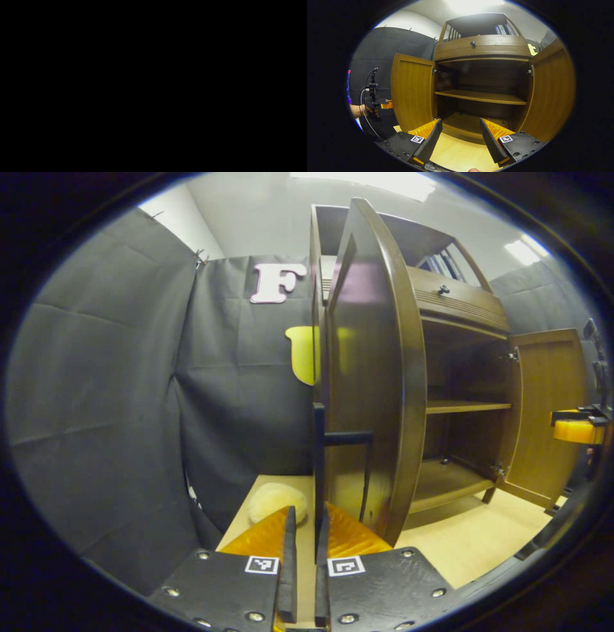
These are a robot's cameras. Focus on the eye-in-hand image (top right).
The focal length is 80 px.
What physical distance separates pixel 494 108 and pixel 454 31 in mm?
1019

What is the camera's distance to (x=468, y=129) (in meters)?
0.468

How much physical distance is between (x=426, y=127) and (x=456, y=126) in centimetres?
47.2

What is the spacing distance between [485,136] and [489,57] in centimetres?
33.1

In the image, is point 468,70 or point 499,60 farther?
point 468,70

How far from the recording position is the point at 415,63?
0.346 meters

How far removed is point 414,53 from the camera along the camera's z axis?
89.0 cm

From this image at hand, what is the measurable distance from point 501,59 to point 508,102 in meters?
0.218

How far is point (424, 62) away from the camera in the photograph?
1.267 feet

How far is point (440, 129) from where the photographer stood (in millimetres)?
125

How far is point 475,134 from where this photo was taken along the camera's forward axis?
15.37 inches

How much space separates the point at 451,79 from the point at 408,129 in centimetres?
53.8

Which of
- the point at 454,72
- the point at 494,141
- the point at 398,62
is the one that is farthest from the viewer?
the point at 454,72

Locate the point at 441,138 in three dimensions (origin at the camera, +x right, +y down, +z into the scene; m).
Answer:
(-0.141, 0.401, 0.420)

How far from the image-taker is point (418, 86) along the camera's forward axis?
0.389 meters

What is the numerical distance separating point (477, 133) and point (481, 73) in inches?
20.11

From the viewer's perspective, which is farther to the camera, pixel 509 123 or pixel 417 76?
pixel 509 123

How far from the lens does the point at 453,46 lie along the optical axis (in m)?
0.373

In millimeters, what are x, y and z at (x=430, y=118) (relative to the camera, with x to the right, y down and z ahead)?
(-215, 248, 476)

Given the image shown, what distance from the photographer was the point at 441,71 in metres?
0.505

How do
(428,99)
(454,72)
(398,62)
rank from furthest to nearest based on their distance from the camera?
(454,72) → (428,99) → (398,62)

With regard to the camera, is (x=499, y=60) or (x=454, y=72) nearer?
(x=499, y=60)

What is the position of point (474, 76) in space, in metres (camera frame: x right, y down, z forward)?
(0.115, -0.109, 0.636)
